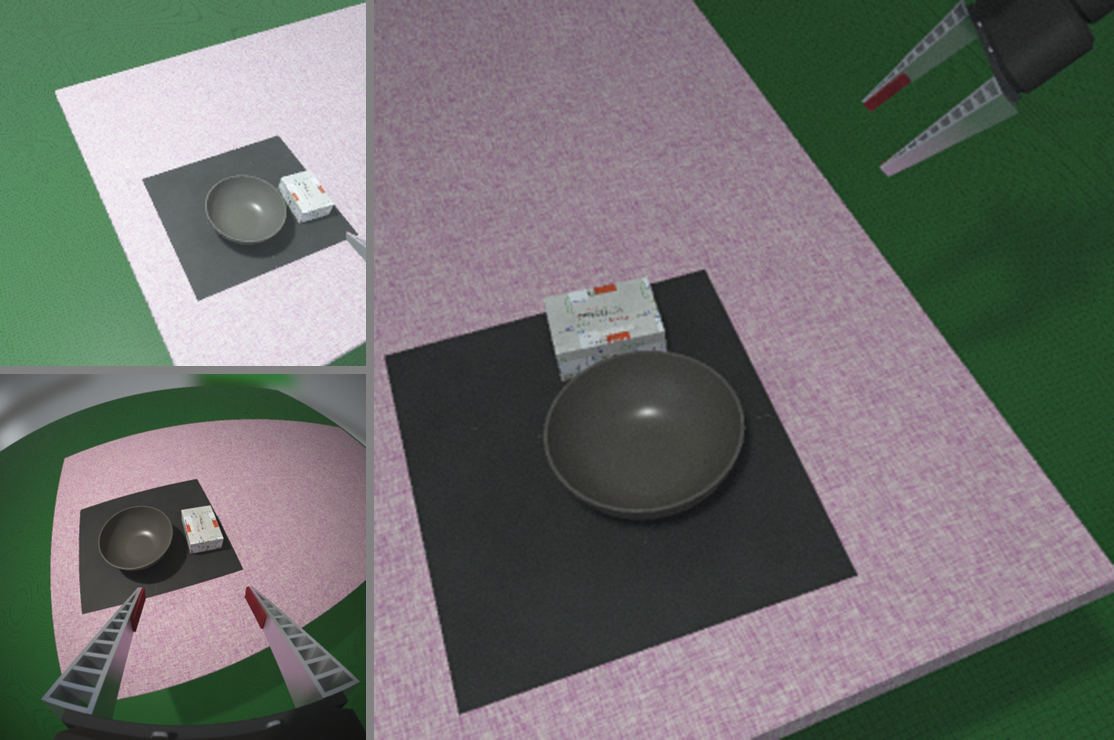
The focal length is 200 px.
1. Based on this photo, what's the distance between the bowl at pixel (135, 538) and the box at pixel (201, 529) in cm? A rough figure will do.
16
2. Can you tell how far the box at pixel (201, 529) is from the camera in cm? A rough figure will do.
43
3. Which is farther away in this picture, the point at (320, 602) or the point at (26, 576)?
point at (26, 576)
